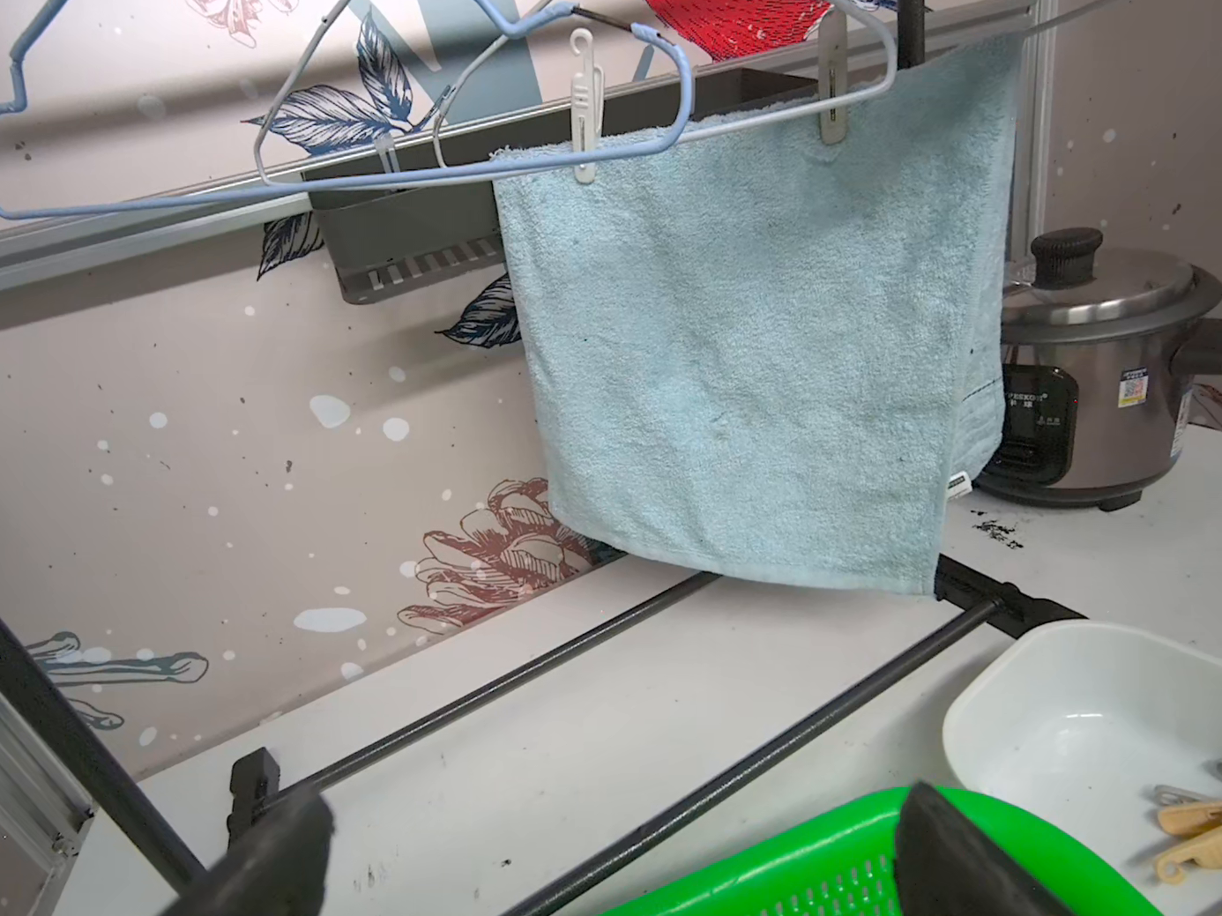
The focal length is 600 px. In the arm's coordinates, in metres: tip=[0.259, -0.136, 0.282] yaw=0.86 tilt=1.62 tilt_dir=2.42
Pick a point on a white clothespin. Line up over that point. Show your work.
White clothespin: pixel (584, 105)
Spot straight below the gripper: below the picture
Gap right in the picture: about 0.016 m
Gap up in the picture: about 0.333 m
Picture right, in the arm's axes = (cos(yaw), sin(yaw)) = (cos(0.86), sin(0.86)) = (0.652, 0.758)
Picture up, in the arm's axes = (-sin(yaw), cos(yaw)) = (-0.758, 0.652)
Move = gap right * picture right + gap up * picture up = 0.016 * (0.652, 0.758) + 0.333 * (-0.758, 0.652) = (-0.242, 0.229) m
Target = tip + move = (0.259, -0.136) + (-0.242, 0.229) = (0.017, 0.093) m
Distance to move = sqrt((-0.242)^2 + 0.229^2) = 0.333 m
Lined up to begin with (within 0.02 m)? 0.333 >= 0.02, so no
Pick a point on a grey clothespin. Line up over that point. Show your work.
Grey clothespin: pixel (830, 88)
Spot straight below the gripper: below the picture
Gap right in the picture: about 0.148 m
Gap up in the picture: about 0.309 m
Picture right, in the arm's axes = (cos(yaw), sin(yaw)) = (cos(0.86), sin(0.86)) = (0.652, 0.758)
Picture up, in the arm's axes = (-sin(yaw), cos(yaw)) = (-0.758, 0.652)
Move = gap right * picture right + gap up * picture up = 0.148 * (0.652, 0.758) + 0.309 * (-0.758, 0.652) = (-0.138, 0.314) m
Target = tip + move = (0.259, -0.136) + (-0.138, 0.314) = (0.121, 0.178) m
Distance to move = sqrt((-0.138)^2 + 0.314^2) = 0.343 m
Lined up to begin with (within 0.02 m)? 0.343 >= 0.02, so no
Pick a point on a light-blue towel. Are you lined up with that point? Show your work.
Light-blue towel: pixel (756, 340)
Spot straight below the gripper: below the picture
Gap right in the picture: about 0.096 m
Gap up in the picture: about 0.332 m
Picture right, in the arm's axes = (cos(yaw), sin(yaw)) = (cos(0.86), sin(0.86)) = (0.652, 0.758)
Picture up, in the arm's axes = (-sin(yaw), cos(yaw)) = (-0.758, 0.652)
Move = gap right * picture right + gap up * picture up = 0.096 * (0.652, 0.758) + 0.332 * (-0.758, 0.652) = (-0.189, 0.289) m
Target = tip + move = (0.259, -0.136) + (-0.189, 0.289) = (0.070, 0.153) m
Distance to move = sqrt((-0.189)^2 + 0.289^2) = 0.345 m
Lined up (within 0.02 m)? 0.345 >= 0.02, so no
